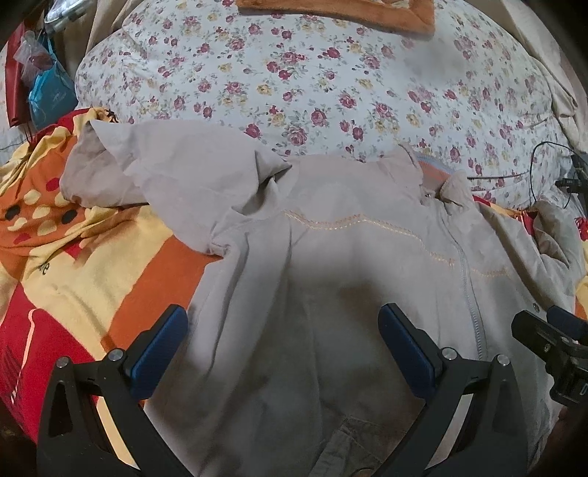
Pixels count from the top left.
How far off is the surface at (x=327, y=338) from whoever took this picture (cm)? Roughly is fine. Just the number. 12
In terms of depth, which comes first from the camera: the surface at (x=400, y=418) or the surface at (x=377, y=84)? surface at (x=400, y=418)
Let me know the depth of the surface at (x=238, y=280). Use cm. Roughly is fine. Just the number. 13
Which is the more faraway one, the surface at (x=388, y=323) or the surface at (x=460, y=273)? surface at (x=460, y=273)
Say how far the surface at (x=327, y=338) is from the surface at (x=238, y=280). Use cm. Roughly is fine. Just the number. 6
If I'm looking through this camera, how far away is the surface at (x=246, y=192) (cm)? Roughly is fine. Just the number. 18
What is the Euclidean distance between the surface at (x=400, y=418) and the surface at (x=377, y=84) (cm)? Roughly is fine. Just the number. 44
